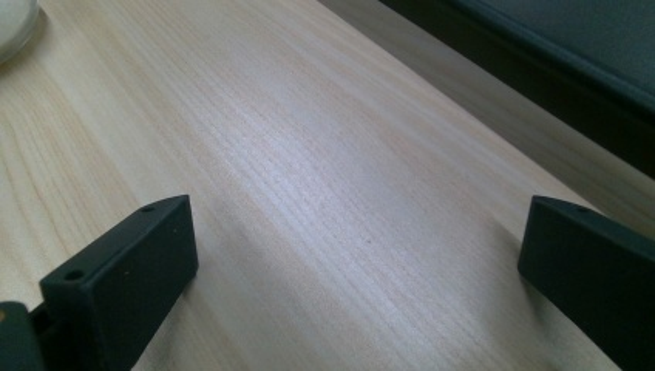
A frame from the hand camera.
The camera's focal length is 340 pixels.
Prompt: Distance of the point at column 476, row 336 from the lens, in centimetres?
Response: around 11.6 centimetres

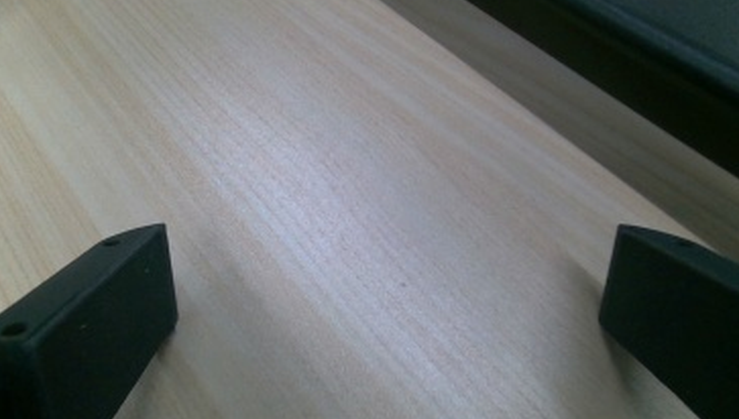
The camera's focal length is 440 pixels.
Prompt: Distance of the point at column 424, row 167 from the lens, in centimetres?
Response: around 15.2 centimetres

